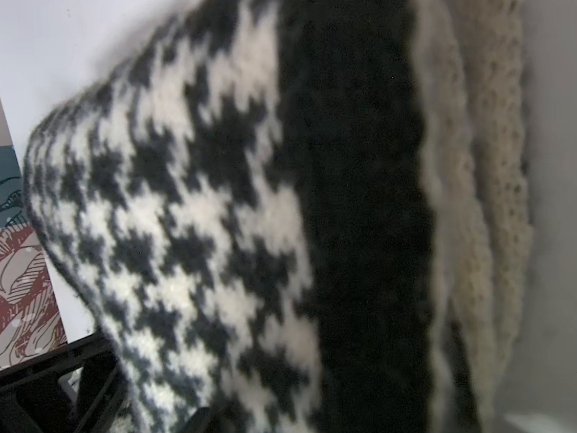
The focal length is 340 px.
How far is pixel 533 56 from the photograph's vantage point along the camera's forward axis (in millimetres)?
57

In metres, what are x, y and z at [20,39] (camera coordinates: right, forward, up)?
(-0.171, 0.248, 0.106)

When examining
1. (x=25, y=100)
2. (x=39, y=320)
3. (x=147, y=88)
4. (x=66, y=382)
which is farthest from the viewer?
(x=39, y=320)

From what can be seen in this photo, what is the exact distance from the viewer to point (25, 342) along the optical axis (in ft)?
1.62

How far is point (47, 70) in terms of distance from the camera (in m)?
0.23

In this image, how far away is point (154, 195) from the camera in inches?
3.24

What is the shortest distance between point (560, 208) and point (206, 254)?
0.07 meters

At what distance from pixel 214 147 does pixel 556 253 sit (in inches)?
2.63

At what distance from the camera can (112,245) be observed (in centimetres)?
10.8

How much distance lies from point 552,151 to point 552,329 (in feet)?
0.11

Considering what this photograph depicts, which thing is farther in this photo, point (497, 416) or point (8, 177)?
point (8, 177)

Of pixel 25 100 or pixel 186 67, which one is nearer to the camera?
pixel 186 67

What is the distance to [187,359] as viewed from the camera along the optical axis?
0.09 m

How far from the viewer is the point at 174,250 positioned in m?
0.08

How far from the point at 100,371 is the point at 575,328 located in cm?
17.3

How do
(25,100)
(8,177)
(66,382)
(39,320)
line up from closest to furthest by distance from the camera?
(66,382) → (25,100) → (8,177) → (39,320)

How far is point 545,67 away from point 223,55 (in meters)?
0.06

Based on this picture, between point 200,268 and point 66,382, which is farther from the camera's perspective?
point 66,382

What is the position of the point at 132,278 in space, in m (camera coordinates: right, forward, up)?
(-0.044, 0.105, -0.017)

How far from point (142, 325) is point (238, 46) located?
0.283 feet

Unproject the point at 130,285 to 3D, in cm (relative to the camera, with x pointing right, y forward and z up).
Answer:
(-4.6, 10.8, -1.9)

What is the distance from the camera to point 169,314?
3.72 inches

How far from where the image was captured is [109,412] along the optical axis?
0.497 ft
